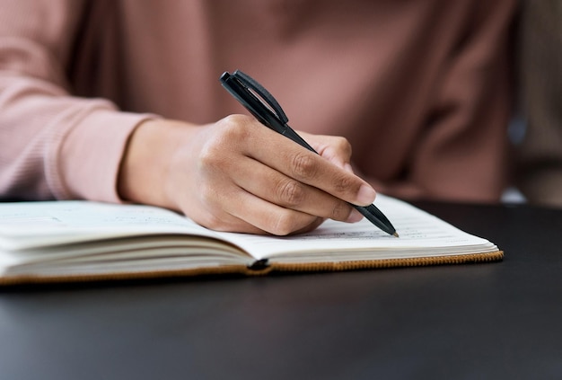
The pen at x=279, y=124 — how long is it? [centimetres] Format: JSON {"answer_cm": 13.1}
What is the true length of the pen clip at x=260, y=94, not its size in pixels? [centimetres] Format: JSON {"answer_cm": 4.0}
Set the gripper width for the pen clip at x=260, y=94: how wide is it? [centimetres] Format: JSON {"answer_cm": 0.7}
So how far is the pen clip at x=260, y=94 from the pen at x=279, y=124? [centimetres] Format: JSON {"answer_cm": 2.1}
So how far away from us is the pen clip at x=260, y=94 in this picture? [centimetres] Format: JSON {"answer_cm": 54.9}
